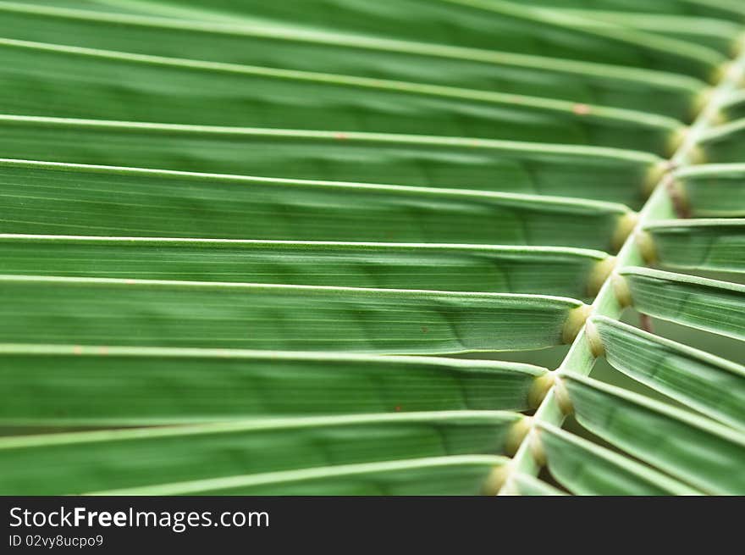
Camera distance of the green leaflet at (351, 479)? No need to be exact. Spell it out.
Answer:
forty-six centimetres
